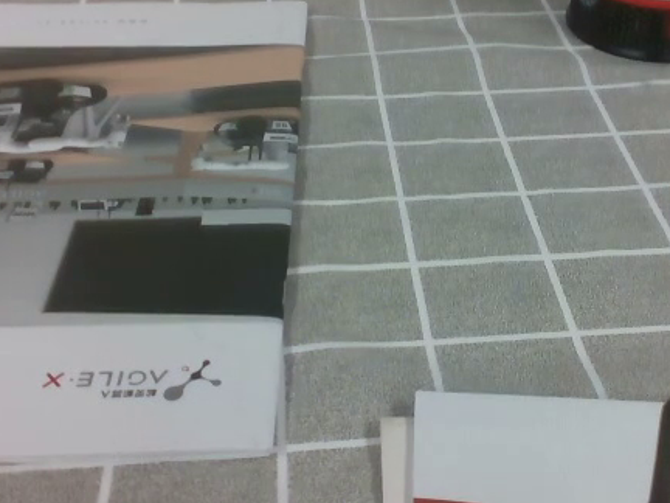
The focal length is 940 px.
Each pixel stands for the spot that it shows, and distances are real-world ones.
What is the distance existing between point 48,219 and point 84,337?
2.64 inches

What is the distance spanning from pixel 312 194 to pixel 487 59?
0.431 feet

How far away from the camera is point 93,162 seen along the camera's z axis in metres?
0.383

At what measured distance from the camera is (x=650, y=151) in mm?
384

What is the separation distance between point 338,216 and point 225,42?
0.144 m

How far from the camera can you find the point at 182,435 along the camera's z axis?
27.5cm

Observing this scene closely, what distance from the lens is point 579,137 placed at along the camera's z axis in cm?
39.3

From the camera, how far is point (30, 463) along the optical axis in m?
0.271

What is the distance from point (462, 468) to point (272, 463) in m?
0.054

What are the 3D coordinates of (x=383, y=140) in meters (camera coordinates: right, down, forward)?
(0.021, -0.047, 0.394)

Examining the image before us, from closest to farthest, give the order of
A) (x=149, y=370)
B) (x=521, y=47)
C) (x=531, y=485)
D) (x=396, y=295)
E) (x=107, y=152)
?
(x=531, y=485) → (x=149, y=370) → (x=396, y=295) → (x=107, y=152) → (x=521, y=47)

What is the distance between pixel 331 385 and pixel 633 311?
0.347 feet

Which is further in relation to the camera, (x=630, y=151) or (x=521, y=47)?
(x=521, y=47)

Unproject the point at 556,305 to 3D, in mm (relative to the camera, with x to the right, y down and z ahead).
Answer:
(75, 18, 315)

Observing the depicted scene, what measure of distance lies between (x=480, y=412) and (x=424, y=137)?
154 mm

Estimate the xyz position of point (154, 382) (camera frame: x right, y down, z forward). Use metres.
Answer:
(-0.055, 0.040, 0.291)

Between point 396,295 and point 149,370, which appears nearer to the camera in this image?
point 149,370

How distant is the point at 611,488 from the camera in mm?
253

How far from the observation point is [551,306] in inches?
12.38

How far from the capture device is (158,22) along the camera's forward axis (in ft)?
1.566

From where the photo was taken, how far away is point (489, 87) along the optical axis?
42.5cm

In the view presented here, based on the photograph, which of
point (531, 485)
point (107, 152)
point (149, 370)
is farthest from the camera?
point (107, 152)

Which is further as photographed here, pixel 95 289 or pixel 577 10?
pixel 577 10
